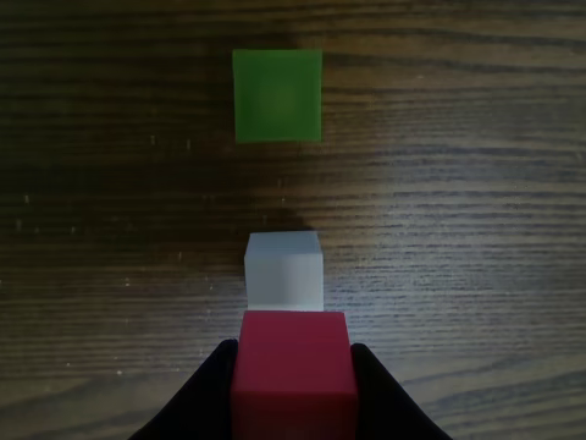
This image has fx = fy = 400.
In this image, the depth of the red cube at pixel (294, 401) is roughly 3.0 inches.
The estimated width of the green cube at pixel (276, 73) is 1.0 inches.
Seen from the camera, the pale grey-white cube at pixel (285, 257) lies at a depth of 5.3 inches.
The Euclidean distance from the green cube at pixel (276, 73) to the pale grey-white cube at pixel (285, 257) measures 2.3 inches.
